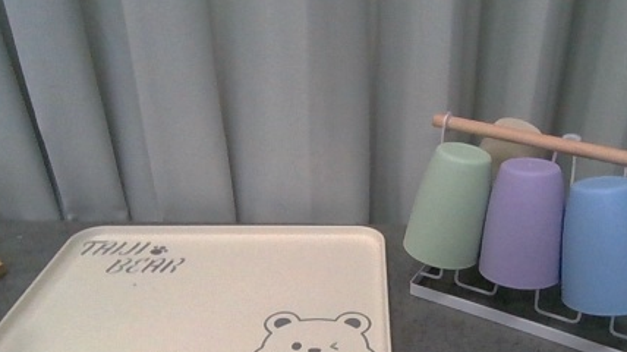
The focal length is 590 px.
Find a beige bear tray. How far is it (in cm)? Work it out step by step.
Position in the image: (257, 307)
Edges: (13, 308), (387, 308)
Span in pixels = 387 - 13 = 374 px
Physical span ≈ 38.9 cm
Distance from the camera = focal length * physical span / span in pixels = 590 * 38.9 / 374 = 61.4 cm
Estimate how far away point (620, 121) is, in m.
0.698
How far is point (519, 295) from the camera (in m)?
0.615
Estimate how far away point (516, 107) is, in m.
0.706
